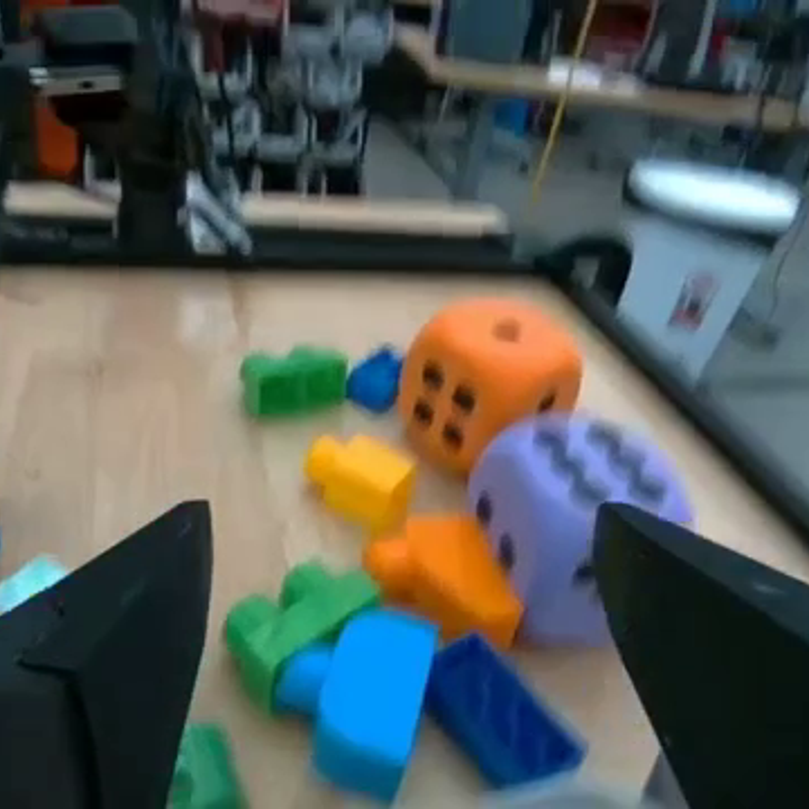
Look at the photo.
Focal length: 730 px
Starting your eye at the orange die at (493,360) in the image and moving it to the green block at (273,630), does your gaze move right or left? left
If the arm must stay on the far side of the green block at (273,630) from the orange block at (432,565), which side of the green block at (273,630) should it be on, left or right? left
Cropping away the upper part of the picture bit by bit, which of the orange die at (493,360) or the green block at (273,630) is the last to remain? the green block
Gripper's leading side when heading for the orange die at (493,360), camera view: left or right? right
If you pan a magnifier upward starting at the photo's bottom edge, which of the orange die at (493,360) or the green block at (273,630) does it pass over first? the green block
